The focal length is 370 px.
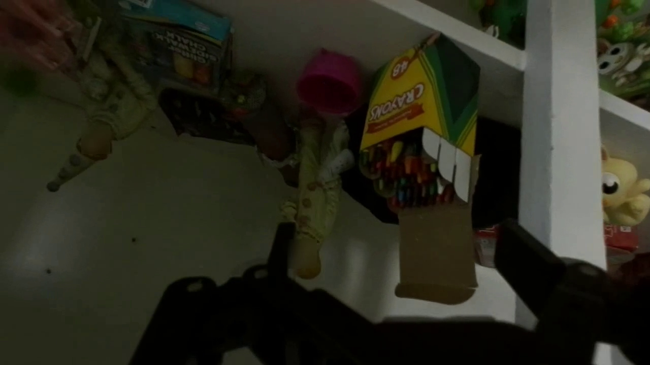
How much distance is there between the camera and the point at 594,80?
28.3 centimetres

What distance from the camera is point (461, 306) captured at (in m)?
0.705

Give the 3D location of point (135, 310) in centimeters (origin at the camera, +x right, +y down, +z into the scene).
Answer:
(-26.7, 17.5, 51.8)

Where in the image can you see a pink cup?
(329, 83)

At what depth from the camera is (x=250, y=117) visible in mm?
372

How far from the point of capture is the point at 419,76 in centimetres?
28.3

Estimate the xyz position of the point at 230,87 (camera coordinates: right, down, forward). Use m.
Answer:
(-0.095, -0.096, 0.365)

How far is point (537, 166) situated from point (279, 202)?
0.421 meters

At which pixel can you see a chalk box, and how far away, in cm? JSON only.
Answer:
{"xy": [187, 56], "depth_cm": 33.4}

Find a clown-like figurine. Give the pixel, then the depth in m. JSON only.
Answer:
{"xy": [310, 197], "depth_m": 0.399}

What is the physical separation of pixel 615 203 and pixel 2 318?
0.737 meters

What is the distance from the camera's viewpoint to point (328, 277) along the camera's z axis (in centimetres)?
61.7

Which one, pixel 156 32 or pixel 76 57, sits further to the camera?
pixel 76 57

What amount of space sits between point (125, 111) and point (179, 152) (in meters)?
0.187

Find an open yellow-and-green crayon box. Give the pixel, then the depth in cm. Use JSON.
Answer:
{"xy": [393, 109], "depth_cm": 29.5}

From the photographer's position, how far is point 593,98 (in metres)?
0.277

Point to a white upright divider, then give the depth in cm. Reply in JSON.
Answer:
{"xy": [574, 127], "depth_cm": 26.2}

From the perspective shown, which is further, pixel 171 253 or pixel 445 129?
pixel 171 253

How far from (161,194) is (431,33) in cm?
45.0

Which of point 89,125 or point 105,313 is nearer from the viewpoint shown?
point 89,125

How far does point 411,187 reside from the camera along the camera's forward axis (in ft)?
0.988

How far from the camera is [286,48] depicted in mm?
338
